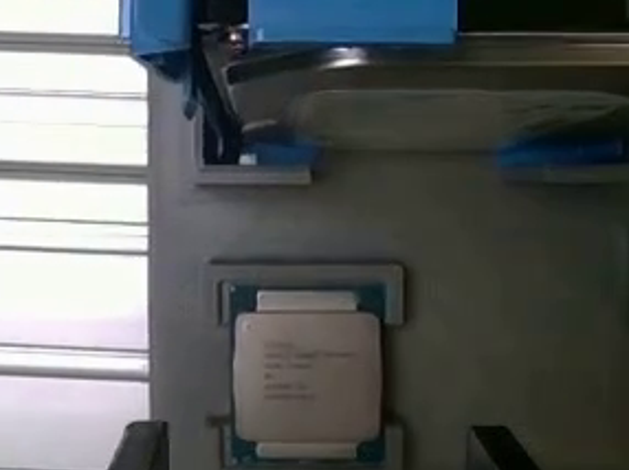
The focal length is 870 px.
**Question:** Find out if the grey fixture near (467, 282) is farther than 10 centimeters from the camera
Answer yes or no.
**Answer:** Yes.

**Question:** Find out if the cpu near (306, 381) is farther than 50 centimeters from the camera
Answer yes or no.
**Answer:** No.

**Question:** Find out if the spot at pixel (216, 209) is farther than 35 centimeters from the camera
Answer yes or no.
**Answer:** No.

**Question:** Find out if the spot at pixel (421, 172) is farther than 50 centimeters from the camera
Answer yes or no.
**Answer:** No.

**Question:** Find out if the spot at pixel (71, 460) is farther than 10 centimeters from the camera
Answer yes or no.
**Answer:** Yes.

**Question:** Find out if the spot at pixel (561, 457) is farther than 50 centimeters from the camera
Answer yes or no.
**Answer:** No.

